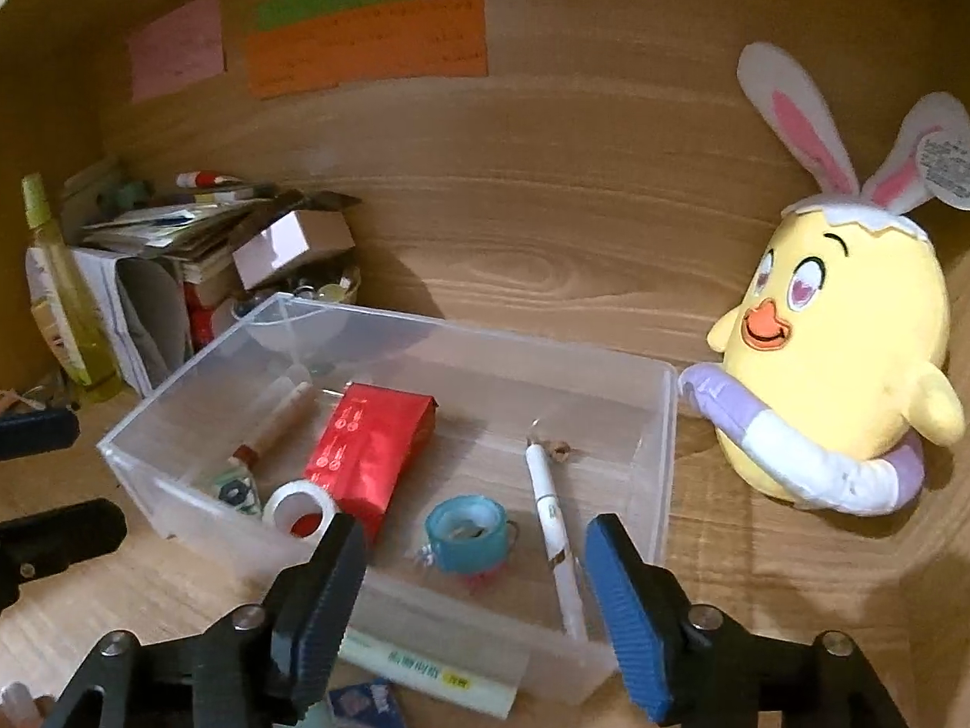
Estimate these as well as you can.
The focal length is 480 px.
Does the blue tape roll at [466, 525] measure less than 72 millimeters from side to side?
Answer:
Yes.
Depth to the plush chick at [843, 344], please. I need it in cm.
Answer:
Its depth is about 16.9 centimeters.
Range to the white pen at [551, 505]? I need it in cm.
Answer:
Looks like 24.0 centimeters.
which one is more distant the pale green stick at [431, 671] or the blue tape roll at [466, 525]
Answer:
the blue tape roll
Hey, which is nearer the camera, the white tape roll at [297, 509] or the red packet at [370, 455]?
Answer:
I'd say the white tape roll.
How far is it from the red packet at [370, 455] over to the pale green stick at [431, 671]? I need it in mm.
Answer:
About 123 millimeters.
